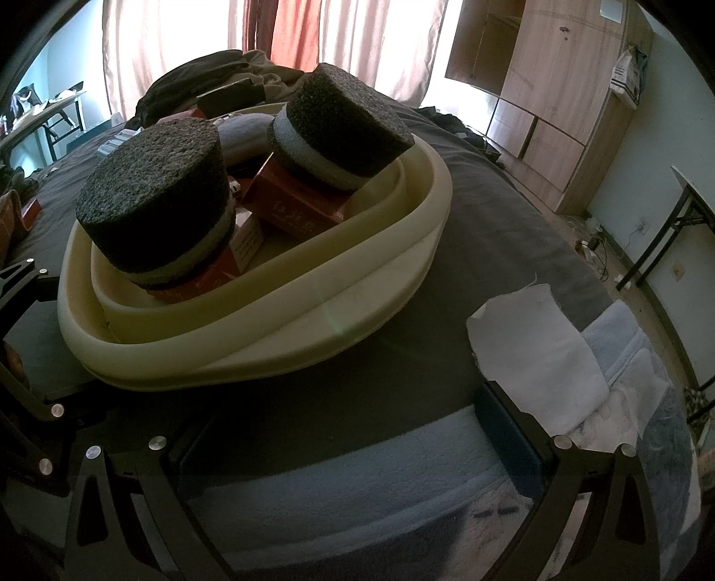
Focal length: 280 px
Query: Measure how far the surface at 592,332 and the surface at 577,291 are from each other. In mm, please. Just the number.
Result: 35
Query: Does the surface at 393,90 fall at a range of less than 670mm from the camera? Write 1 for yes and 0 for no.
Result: 0
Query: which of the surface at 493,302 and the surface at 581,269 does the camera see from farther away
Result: surface at 581,269
